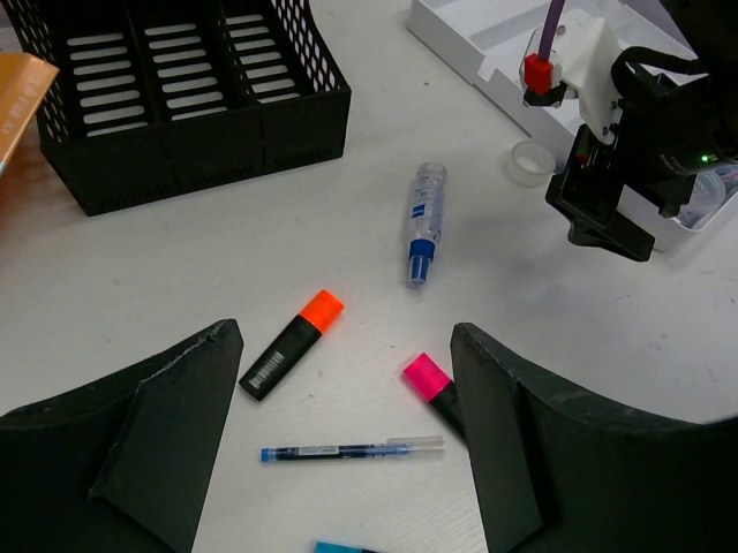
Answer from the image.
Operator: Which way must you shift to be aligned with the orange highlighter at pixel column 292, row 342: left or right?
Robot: Left.
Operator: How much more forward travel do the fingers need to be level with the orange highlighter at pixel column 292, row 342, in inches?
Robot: About 4.4 inches.
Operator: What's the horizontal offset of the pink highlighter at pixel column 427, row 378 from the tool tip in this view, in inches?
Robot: Right by 2.3 inches.
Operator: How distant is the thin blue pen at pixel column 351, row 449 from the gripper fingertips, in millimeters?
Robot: About 221 millimeters.
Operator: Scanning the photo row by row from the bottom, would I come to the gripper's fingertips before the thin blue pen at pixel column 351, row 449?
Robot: No.
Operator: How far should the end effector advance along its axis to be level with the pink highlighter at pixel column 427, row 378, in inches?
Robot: About 3.5 inches.
